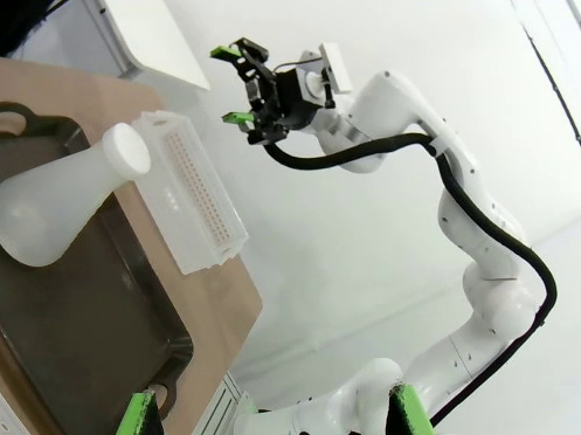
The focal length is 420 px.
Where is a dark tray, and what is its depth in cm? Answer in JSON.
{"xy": [90, 325], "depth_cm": 46.0}
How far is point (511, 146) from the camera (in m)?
1.273
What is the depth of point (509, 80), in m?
1.190
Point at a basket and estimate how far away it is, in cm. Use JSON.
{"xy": [184, 193], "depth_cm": 67.2}
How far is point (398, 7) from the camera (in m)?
1.171
